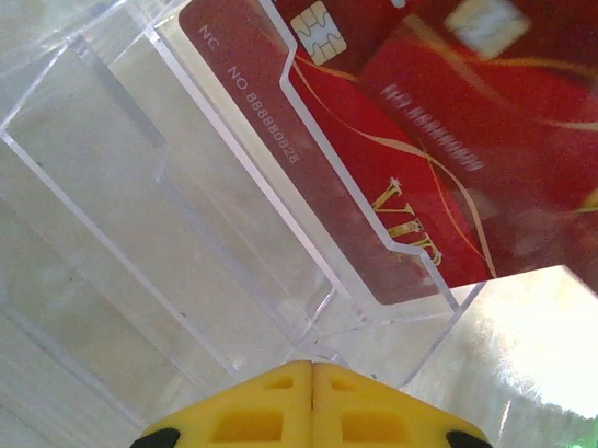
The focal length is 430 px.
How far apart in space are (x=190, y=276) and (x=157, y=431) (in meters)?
0.07

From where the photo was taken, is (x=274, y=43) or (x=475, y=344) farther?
(x=475, y=344)

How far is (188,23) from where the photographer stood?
10.0cm

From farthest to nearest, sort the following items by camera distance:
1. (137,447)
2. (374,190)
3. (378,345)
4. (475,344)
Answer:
1. (475,344)
2. (378,345)
3. (374,190)
4. (137,447)

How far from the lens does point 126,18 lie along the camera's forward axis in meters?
0.12

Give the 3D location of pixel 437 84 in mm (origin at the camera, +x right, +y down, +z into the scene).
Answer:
(28, -28, 85)

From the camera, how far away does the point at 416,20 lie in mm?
80

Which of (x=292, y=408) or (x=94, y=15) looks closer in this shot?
(x=292, y=408)

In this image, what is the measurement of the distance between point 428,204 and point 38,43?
0.11 m

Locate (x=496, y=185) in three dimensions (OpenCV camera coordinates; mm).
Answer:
(44, -8, 94)

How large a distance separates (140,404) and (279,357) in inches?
1.84

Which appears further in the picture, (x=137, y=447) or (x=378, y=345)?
(x=378, y=345)

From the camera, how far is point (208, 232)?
134 millimetres

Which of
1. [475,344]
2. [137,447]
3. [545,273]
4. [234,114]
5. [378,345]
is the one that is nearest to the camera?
[137,447]

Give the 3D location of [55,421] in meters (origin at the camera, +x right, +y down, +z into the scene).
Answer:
(-0.061, 0.049, 0.107)

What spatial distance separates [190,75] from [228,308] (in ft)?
0.24

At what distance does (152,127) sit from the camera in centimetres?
12.6

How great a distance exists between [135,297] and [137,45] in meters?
0.07

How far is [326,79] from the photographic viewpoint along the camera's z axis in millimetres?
92

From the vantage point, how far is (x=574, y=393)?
0.929 ft

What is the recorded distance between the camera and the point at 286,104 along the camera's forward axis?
3.95 inches

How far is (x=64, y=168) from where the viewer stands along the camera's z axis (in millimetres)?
112
